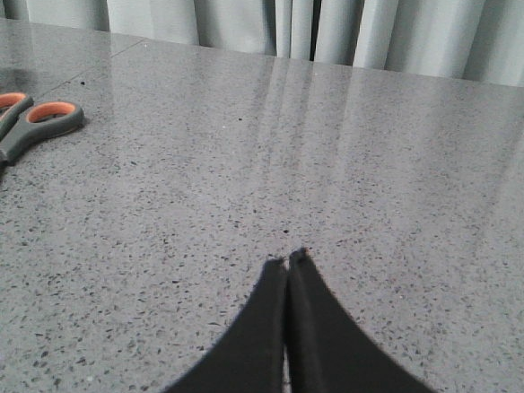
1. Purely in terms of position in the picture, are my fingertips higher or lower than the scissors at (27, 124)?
Lower.
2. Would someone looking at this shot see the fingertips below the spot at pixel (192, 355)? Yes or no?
No.
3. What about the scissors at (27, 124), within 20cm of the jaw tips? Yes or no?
No.
